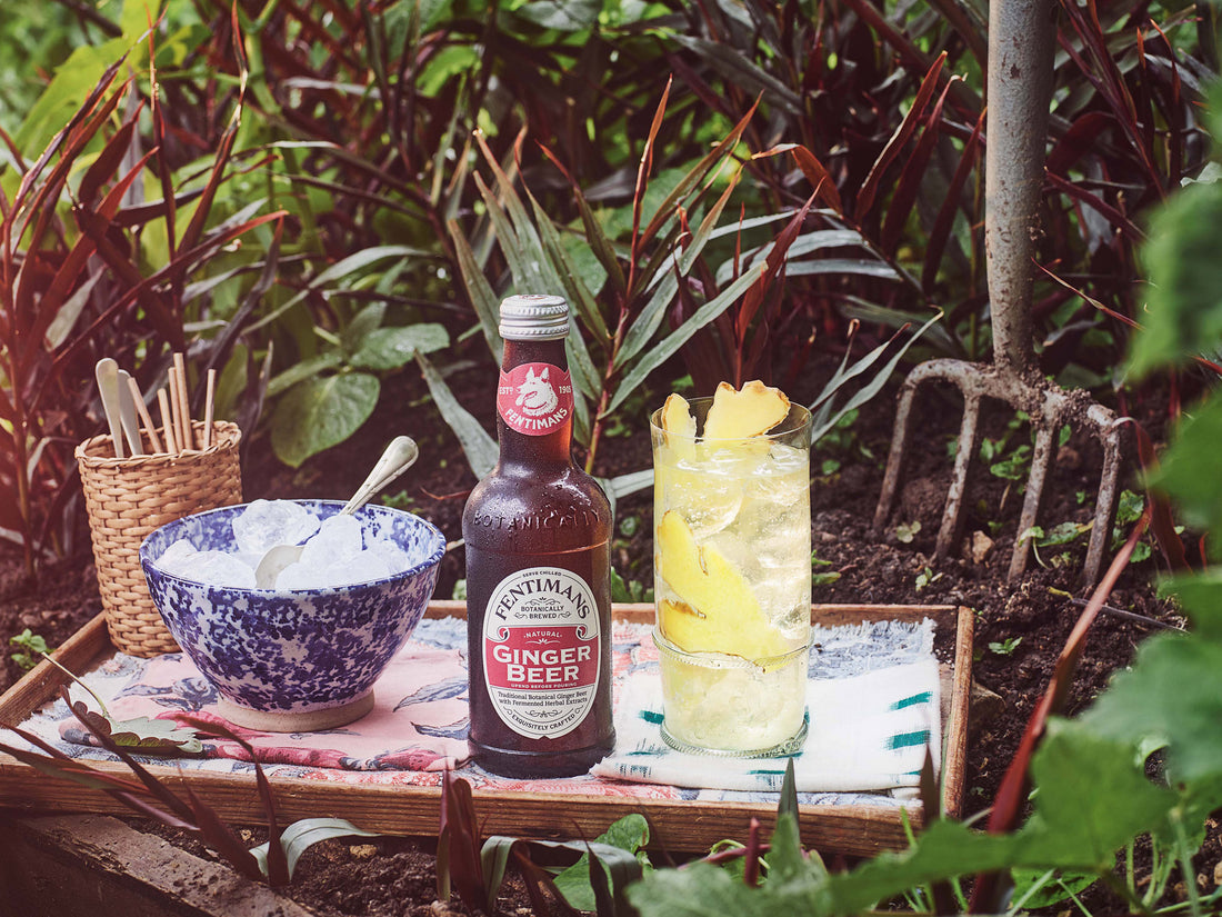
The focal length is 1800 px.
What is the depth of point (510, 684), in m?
0.742
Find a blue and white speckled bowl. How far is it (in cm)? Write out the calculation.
Position in the image: (294, 627)
Endpoints: (172, 633), (422, 615)
Apparent span = √((422 − 172)² + (633 − 615)²) = 251 px
Physical span ≈ 10.8 cm
Depth = focal length × physical span / apparent span = 1800 × 10.8 / 251 = 77.5 cm
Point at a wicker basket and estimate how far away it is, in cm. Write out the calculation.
Position in the image: (144, 511)
Endpoints: (110, 636), (198, 420)
Apparent span = √((198 − 110)² + (636 − 420)²) = 233 px
Physical span ≈ 11.6 cm
Depth = focal length × physical span / apparent span = 1800 × 11.6 / 233 = 89.6 cm
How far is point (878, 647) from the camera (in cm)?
87.7
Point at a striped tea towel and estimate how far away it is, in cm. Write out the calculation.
Position in the image: (842, 721)
Endpoints: (596, 766), (938, 697)
Apparent span = √((938 − 596)² + (766 − 697)²) = 349 px
Physical span ≈ 15.4 cm
Depth = focal length × physical span / apparent span = 1800 × 15.4 / 349 = 79.4 cm
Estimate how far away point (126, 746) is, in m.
0.784
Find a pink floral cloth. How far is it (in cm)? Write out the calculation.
Position in the image: (388, 729)
Endpoints: (39, 710), (894, 796)
Apparent span = √((894 − 39)² + (796 − 710)²) = 859 px
Physical span ≈ 39.4 cm
Depth = focal length × physical span / apparent span = 1800 × 39.4 / 859 = 82.6 cm
